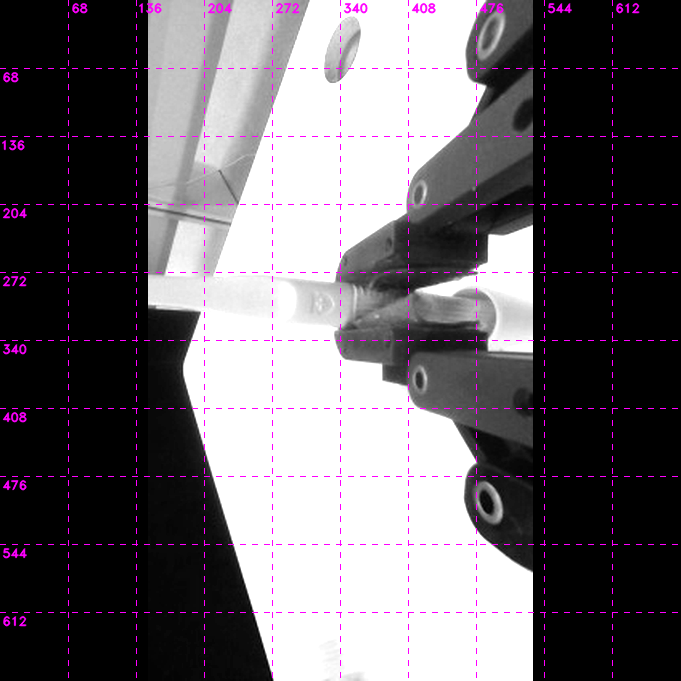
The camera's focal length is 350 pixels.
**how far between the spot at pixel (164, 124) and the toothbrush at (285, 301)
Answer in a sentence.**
The segment joining the spot at pixel (164, 124) and the toothbrush at (285, 301) has a length of 135.6 centimeters.

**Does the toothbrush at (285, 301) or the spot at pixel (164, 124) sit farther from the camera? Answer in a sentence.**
Of the pair the toothbrush at (285, 301) and the spot at pixel (164, 124), the one farther out is the spot at pixel (164, 124).

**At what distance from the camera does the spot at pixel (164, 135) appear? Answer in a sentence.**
Seen from the camera, the spot at pixel (164, 135) lies at a depth of 114.0 centimeters.

